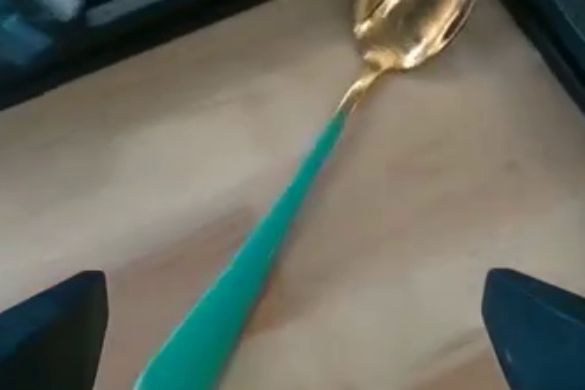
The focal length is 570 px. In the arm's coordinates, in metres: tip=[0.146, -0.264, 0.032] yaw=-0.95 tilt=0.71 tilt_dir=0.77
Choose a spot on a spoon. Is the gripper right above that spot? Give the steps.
Spoon: at (292, 211)
Where the gripper would land: (314, 326)
Gap right in the picture ≈ -0.006 m
Gap up in the picture ≈ 0.033 m
Picture right, in the arm's axes = (cos(yaw), sin(yaw)) = (cos(-0.95), sin(-0.95)) = (0.582, -0.813)
Picture up, in the arm's axes = (-sin(yaw), cos(yaw)) = (0.813, 0.582)
Move = gap right × picture right + gap up × picture up = -0.006 × (0.582, -0.813) + 0.033 × (0.813, 0.582) = (0.023, 0.024) m
Goal = tip + move = (0.146, -0.264) + (0.023, 0.024) = (0.169, -0.240) m
Distance to move = √(0.023² + 0.024²) = 0.033 m
Lined up (within 0.02 m)? 0.033 ≥ 0.02, so no
